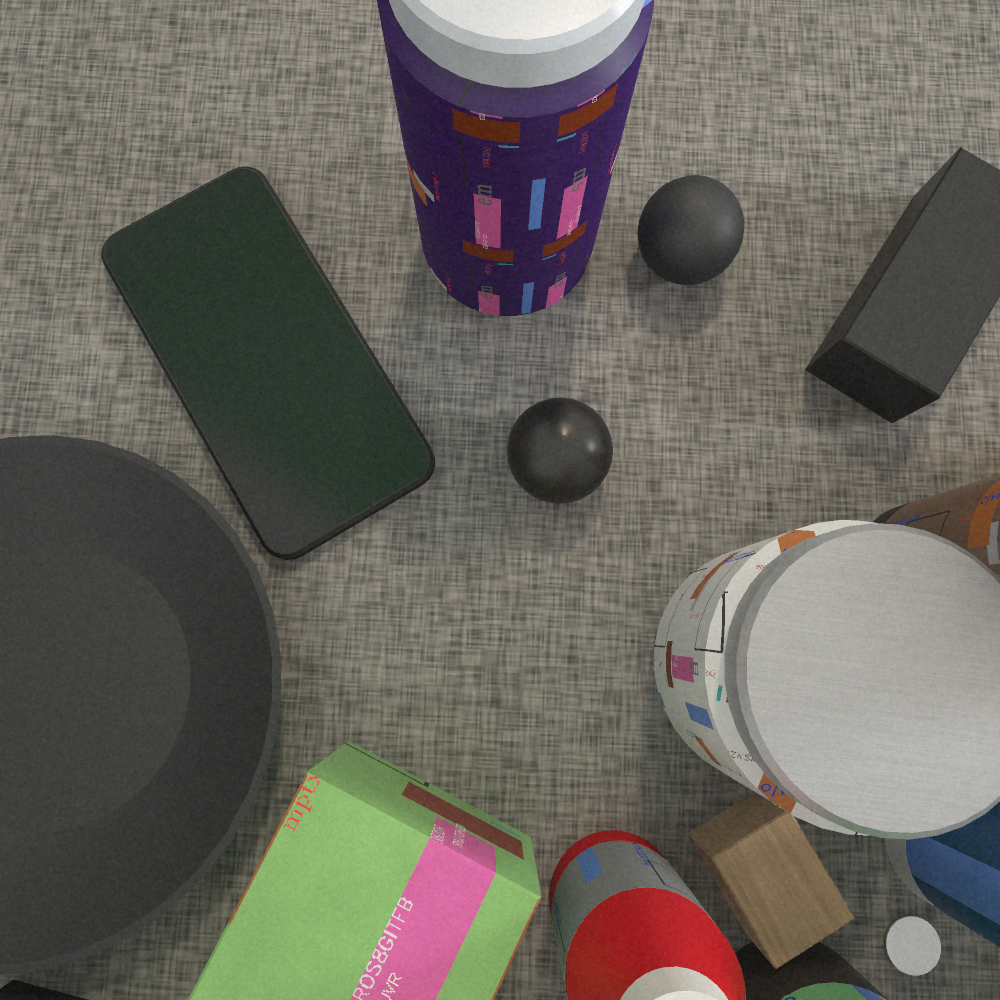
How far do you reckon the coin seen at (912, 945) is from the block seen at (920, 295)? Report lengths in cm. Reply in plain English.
Estimated: 23.0 cm.
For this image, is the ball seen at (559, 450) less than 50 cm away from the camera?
yes
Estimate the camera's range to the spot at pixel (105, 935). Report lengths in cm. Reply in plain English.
It's roughly 26.0 cm from the lens.
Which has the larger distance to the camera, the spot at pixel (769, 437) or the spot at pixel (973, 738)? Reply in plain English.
I'd go with the spot at pixel (769, 437).
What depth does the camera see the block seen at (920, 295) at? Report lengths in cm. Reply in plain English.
Estimated at 28.6 cm.
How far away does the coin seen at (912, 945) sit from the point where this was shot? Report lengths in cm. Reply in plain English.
28.2 cm, roughly.
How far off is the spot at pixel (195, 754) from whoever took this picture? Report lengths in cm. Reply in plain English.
It's 28.5 cm away.
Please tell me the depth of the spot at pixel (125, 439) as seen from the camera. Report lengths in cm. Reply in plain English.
Roughly 31.2 cm.
